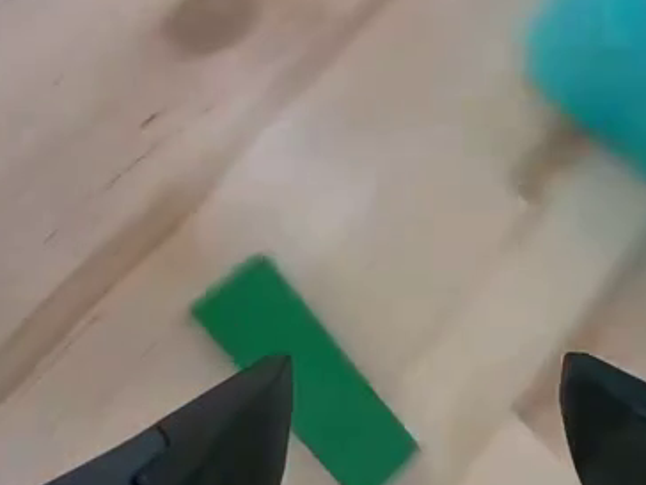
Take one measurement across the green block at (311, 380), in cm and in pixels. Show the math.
True span ≈ 7.7 cm
Edges: (225, 280), (393, 474)
Apparent span = √((393 − 225)² + (474 − 280)²) = 257 px
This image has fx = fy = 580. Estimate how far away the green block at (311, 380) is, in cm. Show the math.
Depth = focal length × true span ÷ apparent span = 580 × 7.7 ÷ 257 = 17.4 cm
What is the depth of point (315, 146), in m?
0.174
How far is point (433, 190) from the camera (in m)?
0.189
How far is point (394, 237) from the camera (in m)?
0.185
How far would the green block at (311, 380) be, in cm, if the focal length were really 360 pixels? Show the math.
Depth = focal length × true span ÷ apparent span = 360 × 7.7 ÷ 257 = 10.8 cm
